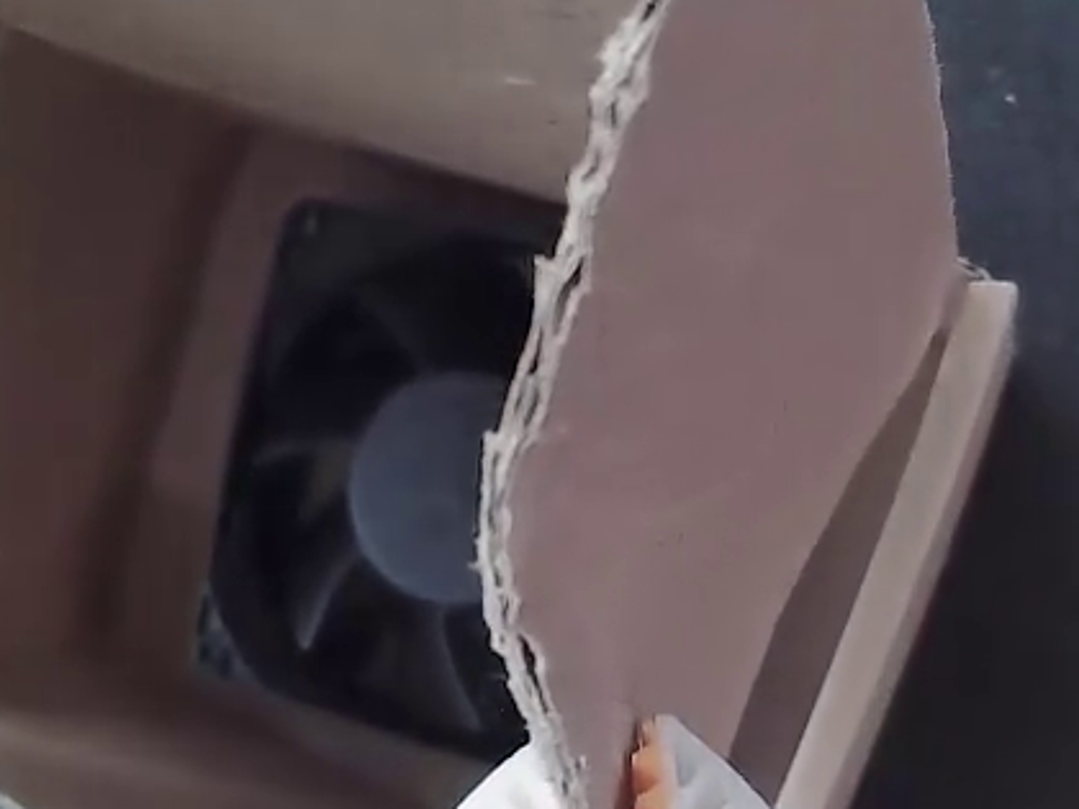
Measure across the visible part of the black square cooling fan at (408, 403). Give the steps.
Actual span ≈ 9.2 cm
Opposite edges: (355, 717), (438, 228)
Span in pixels = sqrt((438 - 355)^2 + (717 - 228)^2) = 496 px
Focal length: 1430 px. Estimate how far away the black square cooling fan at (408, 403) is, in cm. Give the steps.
Distance from the camera = focal length * actual span / span in pixels = 1430 * 9.2 / 496 = 26.5 cm
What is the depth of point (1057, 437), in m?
0.249
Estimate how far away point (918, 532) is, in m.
0.172
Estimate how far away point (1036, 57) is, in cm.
24.9
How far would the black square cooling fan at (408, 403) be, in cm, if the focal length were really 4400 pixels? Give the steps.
Distance from the camera = focal length * actual span / span in pixels = 4400 * 9.2 / 496 = 81.6 cm
